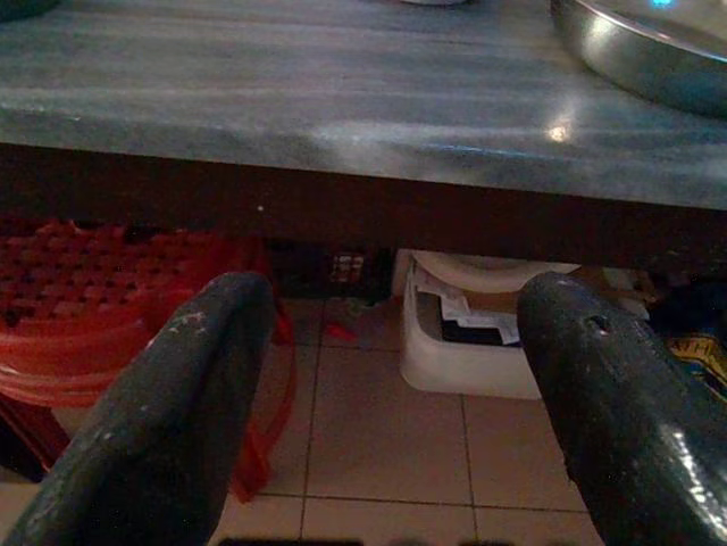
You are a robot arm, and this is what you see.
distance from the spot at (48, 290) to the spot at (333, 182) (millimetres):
326
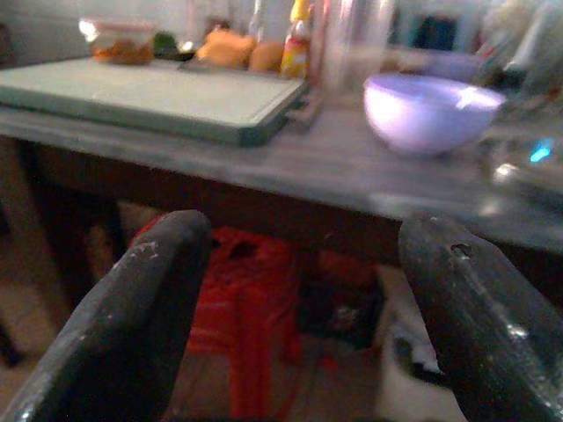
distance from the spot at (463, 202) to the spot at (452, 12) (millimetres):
667
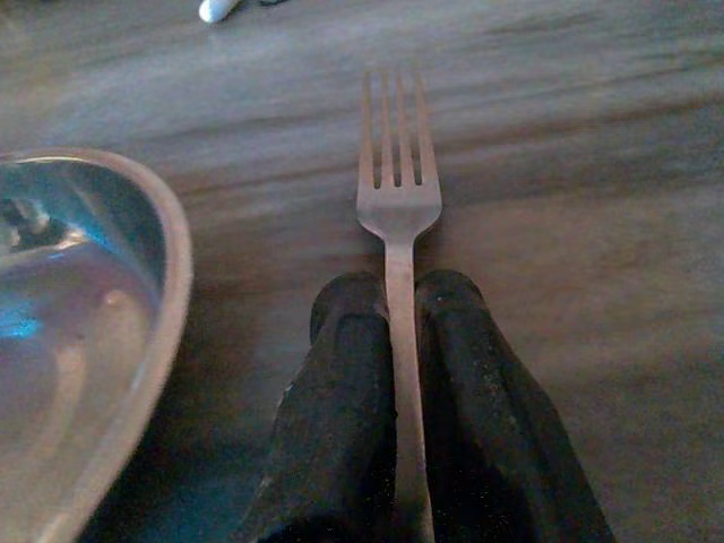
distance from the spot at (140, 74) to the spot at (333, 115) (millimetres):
121
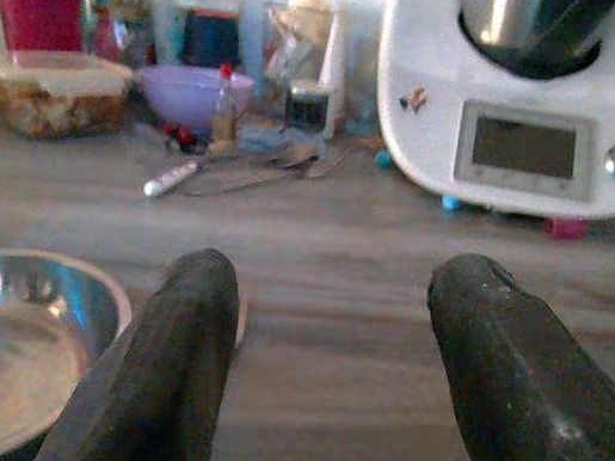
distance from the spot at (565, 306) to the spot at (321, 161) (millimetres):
294
